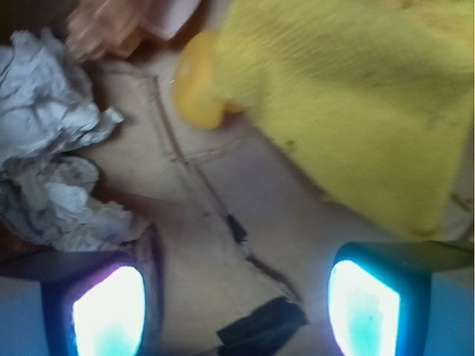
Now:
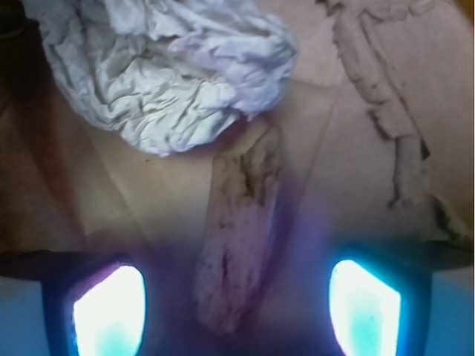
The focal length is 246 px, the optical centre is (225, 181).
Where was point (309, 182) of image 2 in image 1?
[177, 255]
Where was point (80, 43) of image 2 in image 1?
[17, 207]
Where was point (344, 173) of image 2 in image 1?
[197, 249]
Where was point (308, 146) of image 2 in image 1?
[173, 235]
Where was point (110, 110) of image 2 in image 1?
[41, 237]
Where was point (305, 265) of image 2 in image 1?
[184, 302]
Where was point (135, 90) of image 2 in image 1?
[54, 227]
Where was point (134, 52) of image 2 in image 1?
[49, 209]
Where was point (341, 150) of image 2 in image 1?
[193, 237]
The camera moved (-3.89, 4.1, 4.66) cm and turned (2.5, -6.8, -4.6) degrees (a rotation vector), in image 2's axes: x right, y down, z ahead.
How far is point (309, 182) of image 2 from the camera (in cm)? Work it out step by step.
Match in image 1: (177, 255)
Lens distortion: small
Without the rotation = (177, 255) rotated by (-2.5, 6.8, 4.6) degrees = (200, 263)
Shift in x = 200 - 309 = -109 px
Pixels from centre = 200 - 225 = -25 px
Depth = (focal length × move right - pixels from centre × move ahead) / shift = (246 × (-3.89) - (-25) × 4.66) / (-109) = (-956.94 - (-116.5)) / (-109) = -840.44 / (-109) = 7.7 cm
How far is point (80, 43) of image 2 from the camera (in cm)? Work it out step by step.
Match in image 1: (17, 207)
Lens distortion: too large to triangulate
Depth by eye ≈ 5.4 cm
